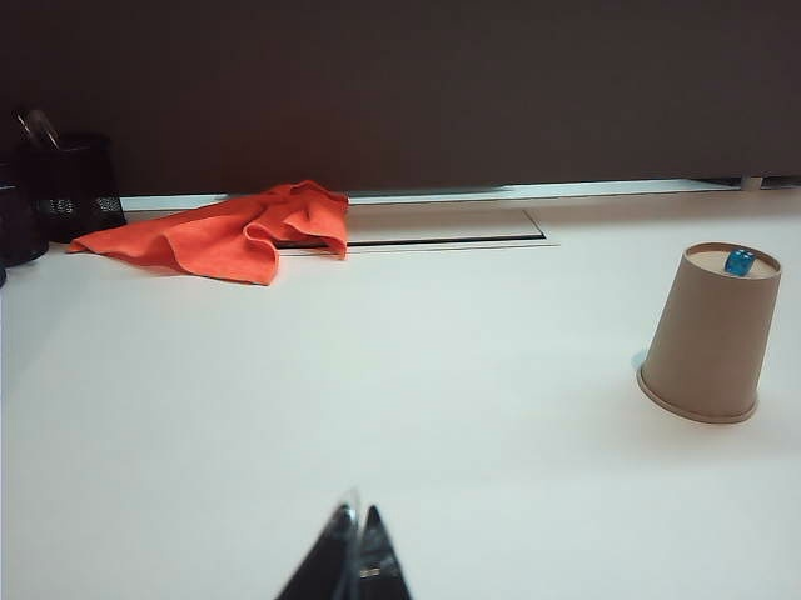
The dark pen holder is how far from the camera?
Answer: The camera is 23.3 inches from the dark pen holder.
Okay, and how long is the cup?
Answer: 4.4 inches, roughly.
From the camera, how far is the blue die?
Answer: The depth is 12.8 inches.
